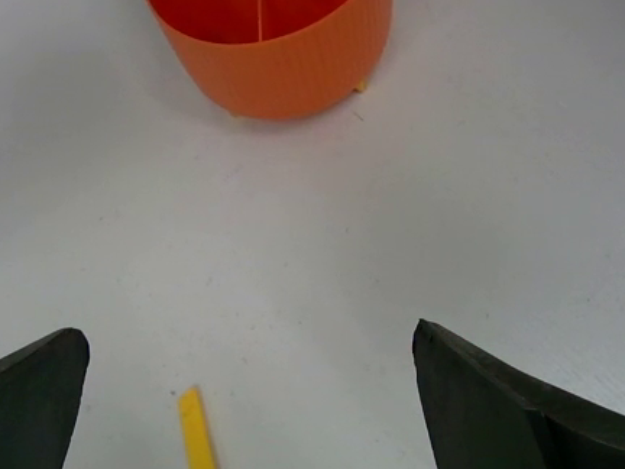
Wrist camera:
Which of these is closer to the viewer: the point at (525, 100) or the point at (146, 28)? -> point at (525, 100)
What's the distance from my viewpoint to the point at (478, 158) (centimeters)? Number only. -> 36.7
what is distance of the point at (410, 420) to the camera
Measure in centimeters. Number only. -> 31.4
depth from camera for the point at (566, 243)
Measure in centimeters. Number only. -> 33.8
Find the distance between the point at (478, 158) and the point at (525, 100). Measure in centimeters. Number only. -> 5.1
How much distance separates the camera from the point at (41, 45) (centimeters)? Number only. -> 47.1
